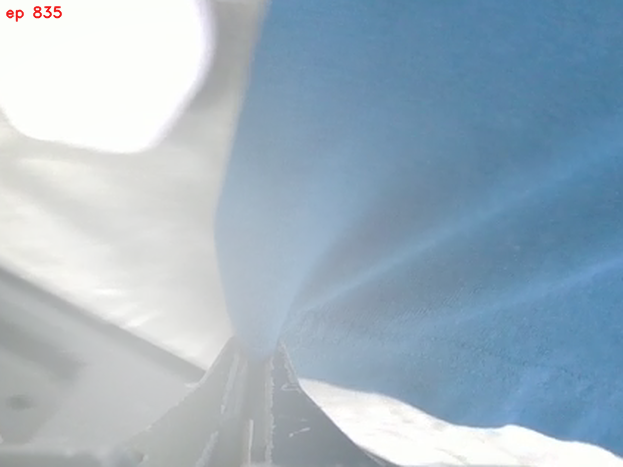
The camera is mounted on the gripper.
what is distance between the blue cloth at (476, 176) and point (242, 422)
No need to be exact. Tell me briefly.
Straight line: 7 cm.

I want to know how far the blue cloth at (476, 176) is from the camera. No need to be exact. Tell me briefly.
Roughly 12 cm.

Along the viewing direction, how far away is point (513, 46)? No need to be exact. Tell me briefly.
11 cm.

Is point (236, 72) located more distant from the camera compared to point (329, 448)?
yep

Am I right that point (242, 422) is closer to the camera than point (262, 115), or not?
yep

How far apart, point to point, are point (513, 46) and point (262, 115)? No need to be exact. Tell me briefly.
Looks like 5 cm.

